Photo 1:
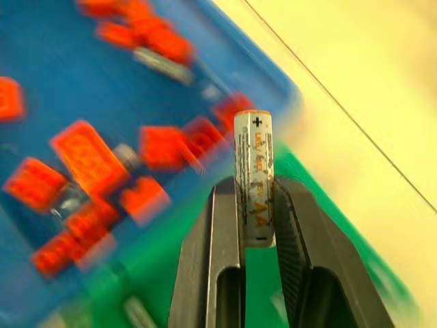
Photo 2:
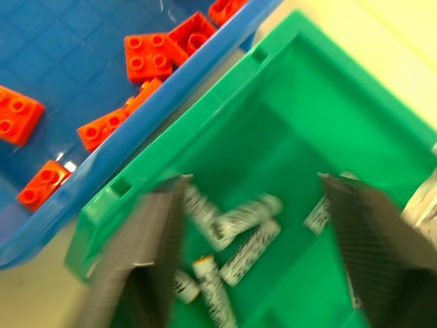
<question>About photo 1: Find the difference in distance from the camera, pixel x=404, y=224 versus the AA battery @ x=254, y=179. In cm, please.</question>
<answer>Roughly 12.4cm</answer>
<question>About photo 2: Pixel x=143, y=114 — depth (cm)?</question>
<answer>Roughly 12.4cm</answer>
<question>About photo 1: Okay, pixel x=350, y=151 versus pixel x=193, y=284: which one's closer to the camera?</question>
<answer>Pixel x=193, y=284</answer>
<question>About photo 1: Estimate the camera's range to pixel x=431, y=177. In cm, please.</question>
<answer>Roughly 22.9cm</answer>
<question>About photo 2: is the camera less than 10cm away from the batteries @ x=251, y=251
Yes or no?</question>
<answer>No</answer>
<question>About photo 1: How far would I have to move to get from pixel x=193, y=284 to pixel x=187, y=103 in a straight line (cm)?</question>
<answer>Roughly 18.0cm</answer>
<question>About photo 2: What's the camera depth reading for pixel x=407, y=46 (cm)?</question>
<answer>Roughly 24.1cm</answer>
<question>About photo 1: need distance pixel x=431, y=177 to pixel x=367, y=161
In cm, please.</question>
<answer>Roughly 5.8cm</answer>
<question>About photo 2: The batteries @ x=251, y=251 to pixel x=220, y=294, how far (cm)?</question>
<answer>Roughly 3.3cm</answer>
